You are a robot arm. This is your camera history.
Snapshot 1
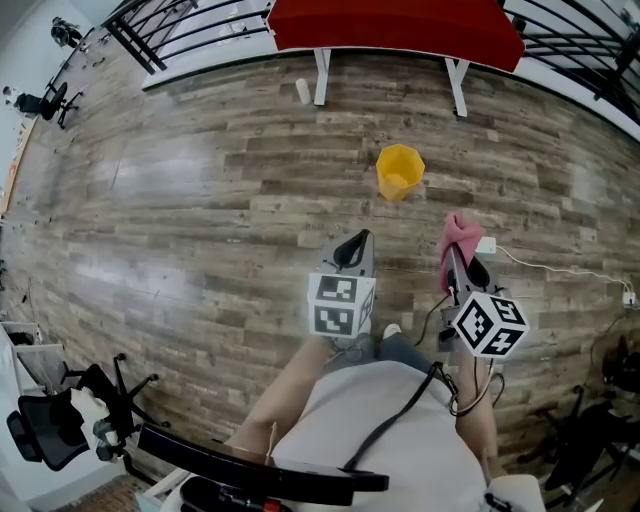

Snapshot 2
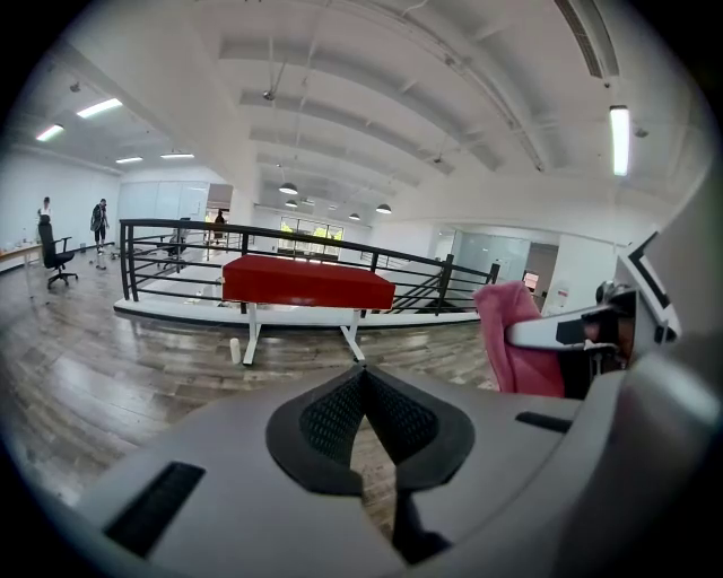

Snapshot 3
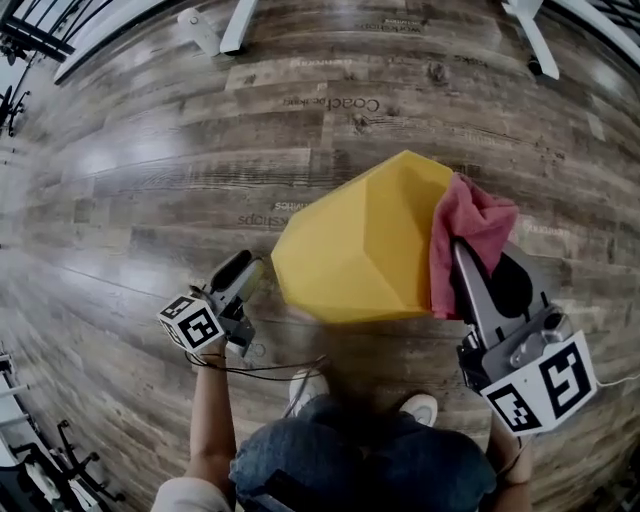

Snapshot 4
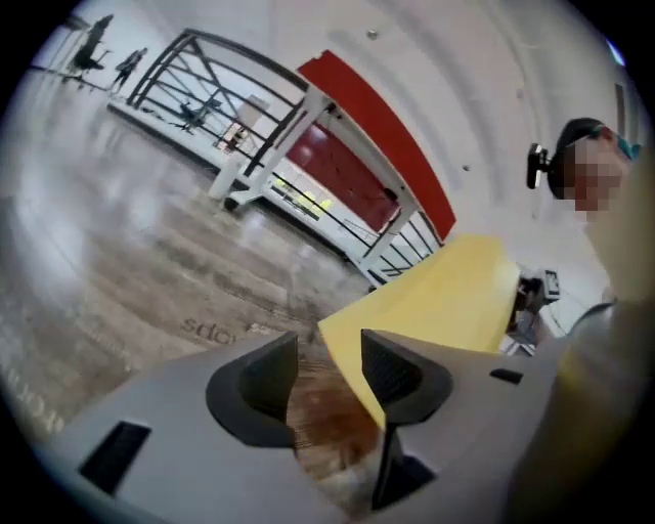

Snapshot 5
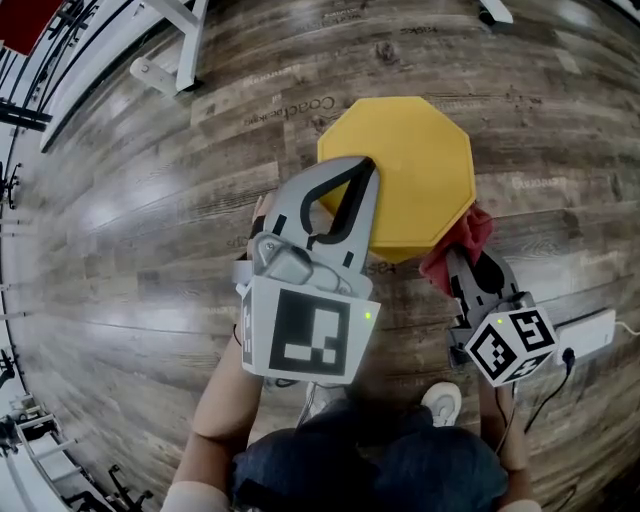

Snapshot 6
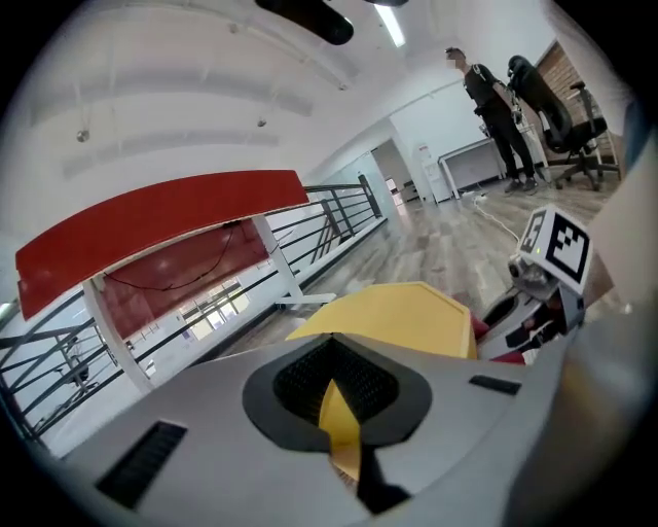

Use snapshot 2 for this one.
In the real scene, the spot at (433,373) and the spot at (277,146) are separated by 5.88 meters, point to point.
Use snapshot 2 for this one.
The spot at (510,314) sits 0.14 meters from the camera.
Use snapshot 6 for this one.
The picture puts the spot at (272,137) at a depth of 3.62 meters.
